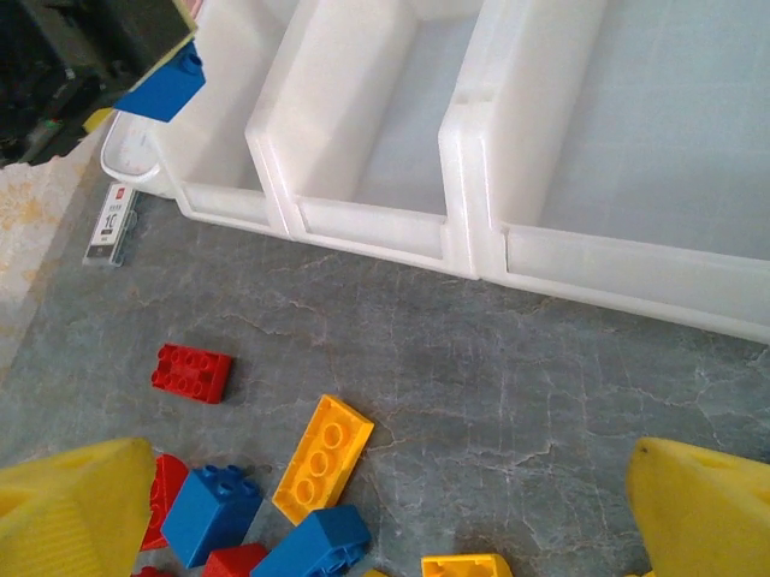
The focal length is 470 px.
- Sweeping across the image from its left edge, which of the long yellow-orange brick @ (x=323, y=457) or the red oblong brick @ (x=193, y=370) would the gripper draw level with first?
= the red oblong brick
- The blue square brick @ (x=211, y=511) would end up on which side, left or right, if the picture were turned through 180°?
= right
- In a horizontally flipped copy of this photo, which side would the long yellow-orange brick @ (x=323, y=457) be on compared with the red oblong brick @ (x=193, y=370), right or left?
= left
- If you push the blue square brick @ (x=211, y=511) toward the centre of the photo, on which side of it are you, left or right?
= left
